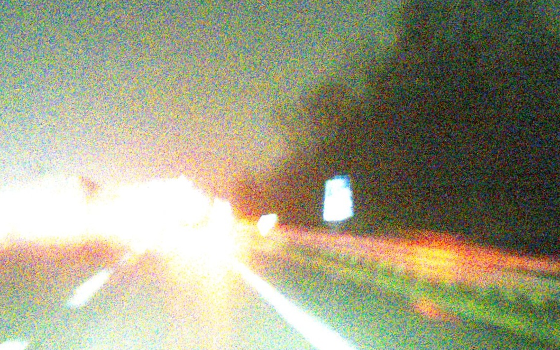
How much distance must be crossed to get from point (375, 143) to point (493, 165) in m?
11.7

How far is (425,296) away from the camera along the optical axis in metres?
17.5

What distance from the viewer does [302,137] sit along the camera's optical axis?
125 ft

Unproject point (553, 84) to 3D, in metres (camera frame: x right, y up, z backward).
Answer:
(7.11, 2.22, -23.17)

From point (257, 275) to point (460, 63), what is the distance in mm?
11359

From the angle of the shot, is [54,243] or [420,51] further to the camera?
[54,243]

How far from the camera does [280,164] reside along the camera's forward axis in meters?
38.1

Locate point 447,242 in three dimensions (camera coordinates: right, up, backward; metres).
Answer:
(5.63, -2.21, -29.51)

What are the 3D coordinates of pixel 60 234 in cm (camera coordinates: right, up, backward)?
(-1359, -348, -5175)

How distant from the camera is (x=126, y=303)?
14.7 m

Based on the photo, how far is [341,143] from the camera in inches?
1499

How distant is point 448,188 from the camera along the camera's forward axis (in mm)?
29725

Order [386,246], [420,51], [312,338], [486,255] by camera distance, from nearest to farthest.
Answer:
[312,338] → [486,255] → [386,246] → [420,51]

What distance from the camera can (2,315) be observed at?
41.8 ft

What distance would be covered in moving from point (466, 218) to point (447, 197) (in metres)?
1.10

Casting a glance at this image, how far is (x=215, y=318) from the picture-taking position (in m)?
13.1

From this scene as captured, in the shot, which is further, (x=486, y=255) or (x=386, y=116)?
(x=386, y=116)

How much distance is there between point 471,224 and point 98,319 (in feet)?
60.5

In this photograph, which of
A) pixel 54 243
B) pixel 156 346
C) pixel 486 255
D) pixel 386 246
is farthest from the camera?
pixel 54 243

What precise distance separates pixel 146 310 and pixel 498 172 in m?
16.3

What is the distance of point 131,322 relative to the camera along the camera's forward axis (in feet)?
40.2

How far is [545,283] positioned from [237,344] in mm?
5855
